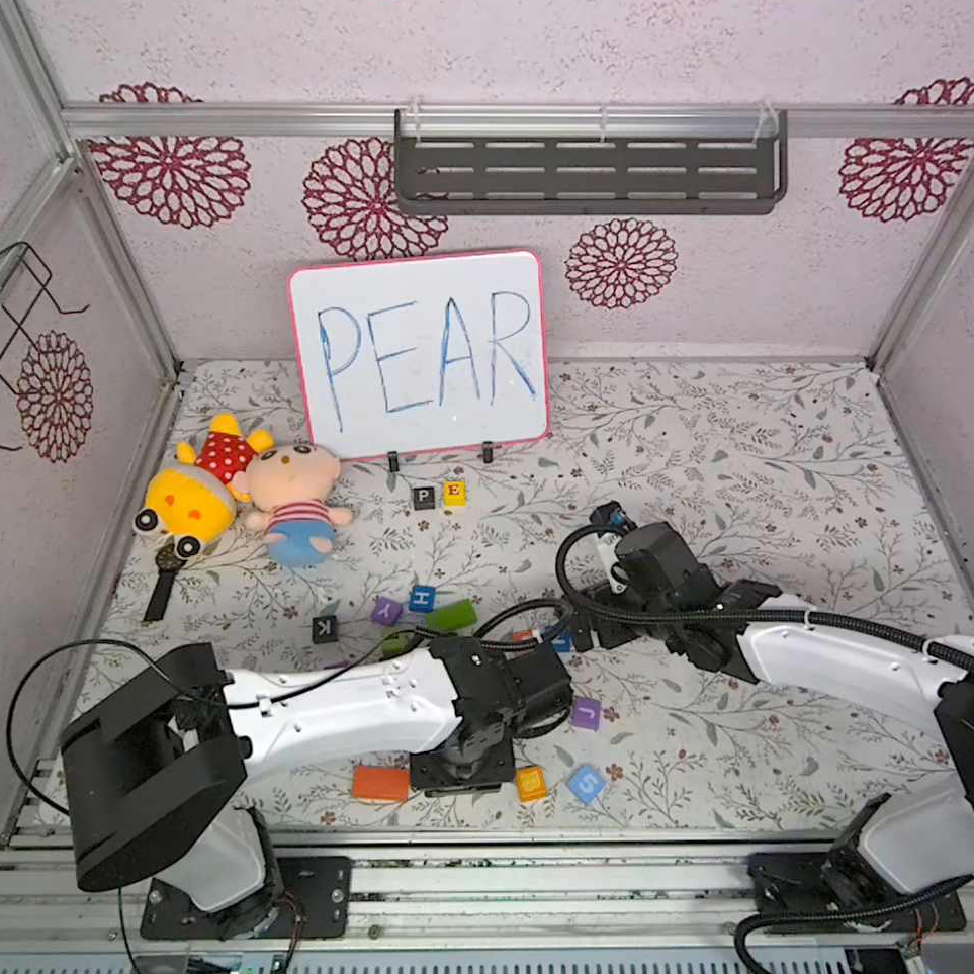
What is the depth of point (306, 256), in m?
1.125
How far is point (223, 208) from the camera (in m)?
1.060
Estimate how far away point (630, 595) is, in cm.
78.7
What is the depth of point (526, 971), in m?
0.721
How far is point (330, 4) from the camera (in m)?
0.858
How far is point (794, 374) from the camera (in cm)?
123.1
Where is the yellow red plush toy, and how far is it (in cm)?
(192, 502), 98.4 cm
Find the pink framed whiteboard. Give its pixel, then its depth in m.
(424, 353), 1.062 m
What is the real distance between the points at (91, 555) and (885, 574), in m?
1.085
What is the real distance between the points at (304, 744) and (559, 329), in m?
0.888
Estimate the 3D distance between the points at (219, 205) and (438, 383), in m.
0.395
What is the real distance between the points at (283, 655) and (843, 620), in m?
0.641
